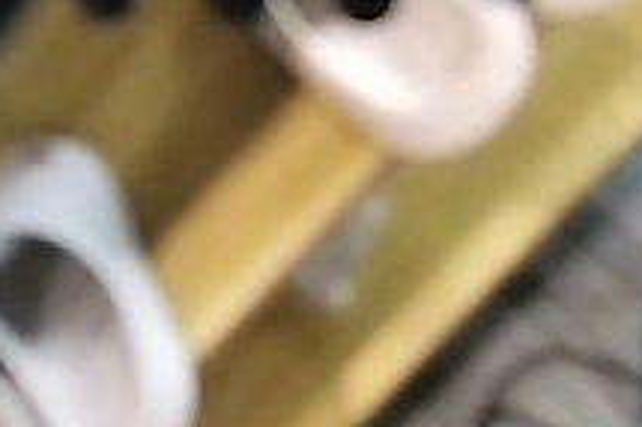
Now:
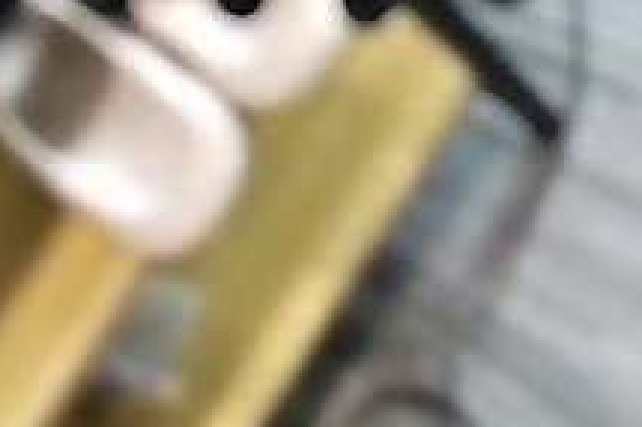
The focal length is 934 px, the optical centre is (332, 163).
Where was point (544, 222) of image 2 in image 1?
out of view
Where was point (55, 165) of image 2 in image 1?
[311, 45]
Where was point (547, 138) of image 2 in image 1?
out of view
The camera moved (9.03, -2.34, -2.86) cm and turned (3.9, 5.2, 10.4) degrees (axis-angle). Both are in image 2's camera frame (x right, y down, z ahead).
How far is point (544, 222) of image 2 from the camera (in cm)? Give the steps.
Same point in image 1: out of view, so can't triangulate
Estimated depth ≈ 73.1 cm
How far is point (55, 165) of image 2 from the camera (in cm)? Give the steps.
Same point in image 1: (311, 45)
Lens distortion: small
Without the rotation = (311, 45) rotated by (-3.9, -5.2, -10.4) degrees = (211, 122)
Parallax in x = 211 − 55 = 156 px
Pixels from centre = 211 − 332 = -121 px
Depth = (focal length × move right − pixels from centre × move ahead) ÷ parallax = (934 × 9.03 − (-121) × (-2.86)) ÷ 156 = (8434.02 − 346.06) ÷ 156 = 8087.96 ÷ 156 = 51.8 cm
